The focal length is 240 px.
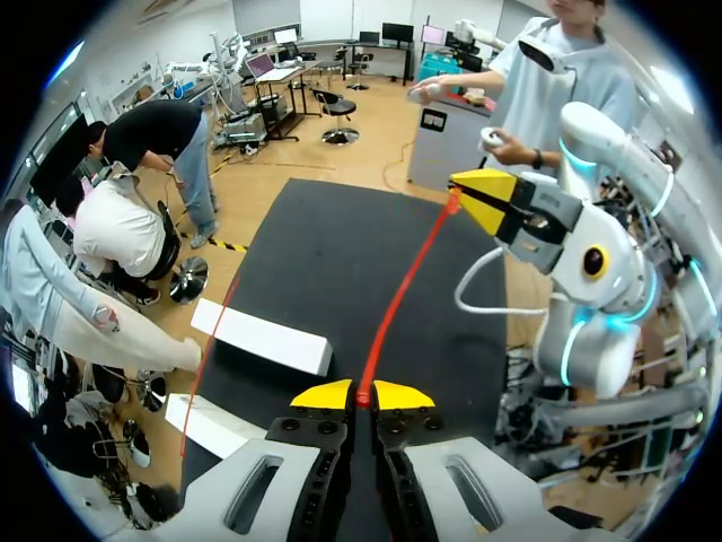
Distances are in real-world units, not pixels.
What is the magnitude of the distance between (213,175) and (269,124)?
0.795 metres

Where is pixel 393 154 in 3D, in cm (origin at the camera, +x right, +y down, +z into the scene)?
(24.7, -115.1, 198.3)

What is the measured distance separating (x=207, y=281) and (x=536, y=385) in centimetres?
202.6

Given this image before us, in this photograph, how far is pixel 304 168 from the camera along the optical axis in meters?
1.874

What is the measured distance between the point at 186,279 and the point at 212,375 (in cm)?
128.9

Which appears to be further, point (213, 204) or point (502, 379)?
point (213, 204)

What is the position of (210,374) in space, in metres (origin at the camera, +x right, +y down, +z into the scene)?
(-0.357, 0.218, 0.433)

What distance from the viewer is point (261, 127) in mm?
1949

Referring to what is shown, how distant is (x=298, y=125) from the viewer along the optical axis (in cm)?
226.6

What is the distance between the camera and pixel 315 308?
0.519 metres

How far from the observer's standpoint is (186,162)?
3.135 ft

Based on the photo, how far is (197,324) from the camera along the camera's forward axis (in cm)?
37.5

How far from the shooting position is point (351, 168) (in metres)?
1.869

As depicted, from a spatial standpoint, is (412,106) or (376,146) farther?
(412,106)

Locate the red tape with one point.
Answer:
[397,300]

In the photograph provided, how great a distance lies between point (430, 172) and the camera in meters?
1.596

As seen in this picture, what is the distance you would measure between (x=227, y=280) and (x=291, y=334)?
1.278 m

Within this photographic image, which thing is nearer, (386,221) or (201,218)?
(386,221)
